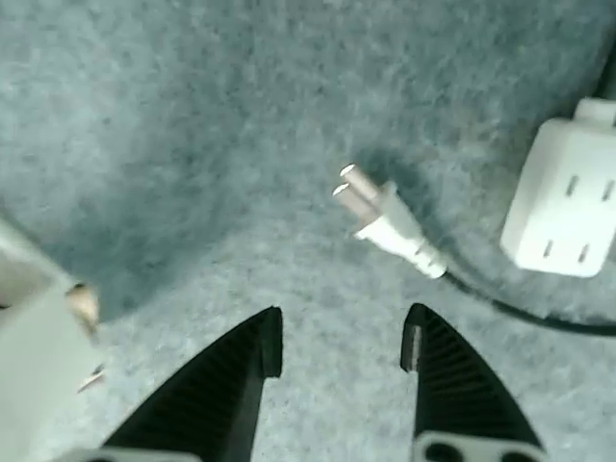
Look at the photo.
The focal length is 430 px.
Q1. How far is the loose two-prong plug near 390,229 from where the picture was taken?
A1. 15.6 cm

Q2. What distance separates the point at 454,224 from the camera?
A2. 16.4 cm

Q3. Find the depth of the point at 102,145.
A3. 16.6 cm

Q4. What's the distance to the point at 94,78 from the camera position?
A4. 15.6 cm

